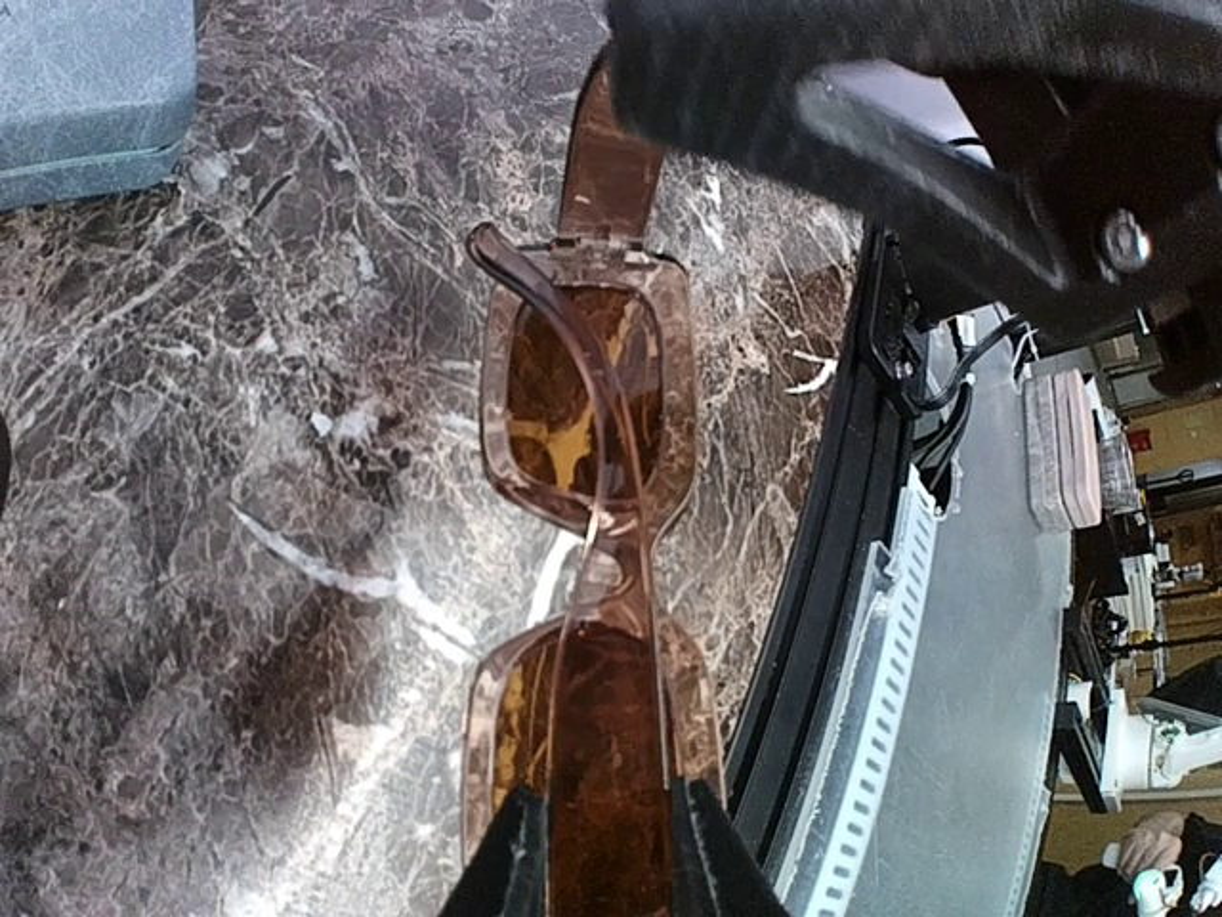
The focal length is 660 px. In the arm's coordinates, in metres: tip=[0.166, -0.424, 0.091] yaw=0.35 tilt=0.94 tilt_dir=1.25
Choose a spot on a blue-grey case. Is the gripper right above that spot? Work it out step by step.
Blue-grey case: pixel (96, 71)
Going straight down, the gripper lands at: (610, 808)
Error right in the image ≈ -0.104 m
Error up in the image ≈ 0.134 m
Image right, in the arm's axes = (cos(yaw), sin(yaw)) = (cos(0.35), sin(0.35)) = (0.939, 0.343)
Image up, in the arm's axes = (-sin(yaw), cos(yaw)) = (-0.343, 0.939)
Move = error right × image right + error up × image up = -0.104 × (0.939, 0.343) + 0.134 × (-0.343, 0.939) = (-0.144, 0.090) m
Target = tip + move = (0.166, -0.424) + (-0.144, 0.090) = (0.022, -0.334) m
Distance to move = √((-0.144)² + 0.090²) = 0.170 m
Lined up (within 0.02 m)? 0.170 ≥ 0.02, so no
